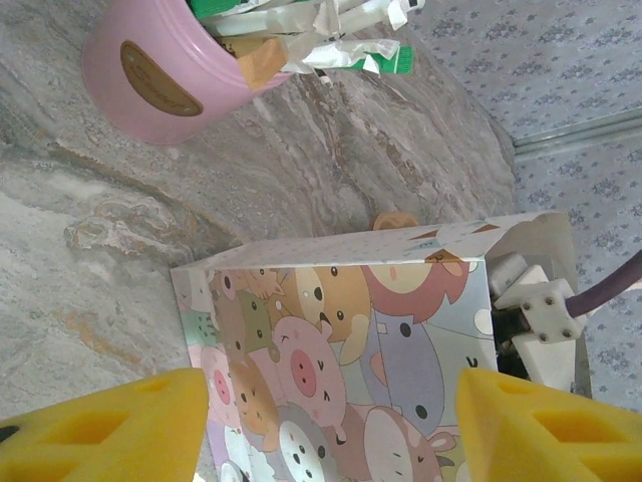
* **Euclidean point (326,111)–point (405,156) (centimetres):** 16.5
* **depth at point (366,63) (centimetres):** 20.7
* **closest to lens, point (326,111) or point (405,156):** point (326,111)
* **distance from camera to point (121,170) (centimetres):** 31.0
